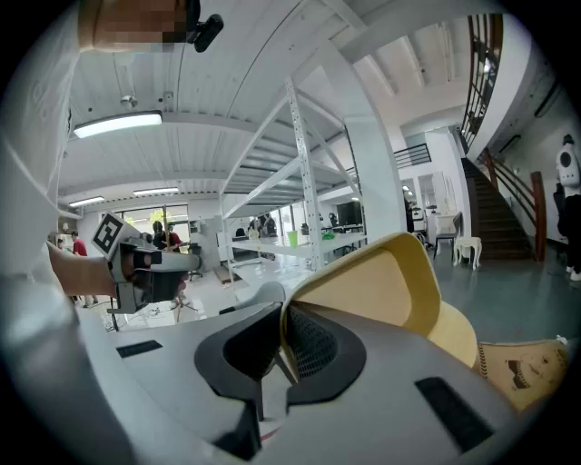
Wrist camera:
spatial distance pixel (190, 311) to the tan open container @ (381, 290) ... 2.6 m
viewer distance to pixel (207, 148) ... 2.1 m
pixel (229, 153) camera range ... 2.5 m
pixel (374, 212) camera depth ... 0.8 m
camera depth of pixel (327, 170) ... 0.7 m
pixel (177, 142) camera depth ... 1.7 m
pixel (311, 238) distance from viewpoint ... 0.6 m
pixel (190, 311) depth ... 1.7 m
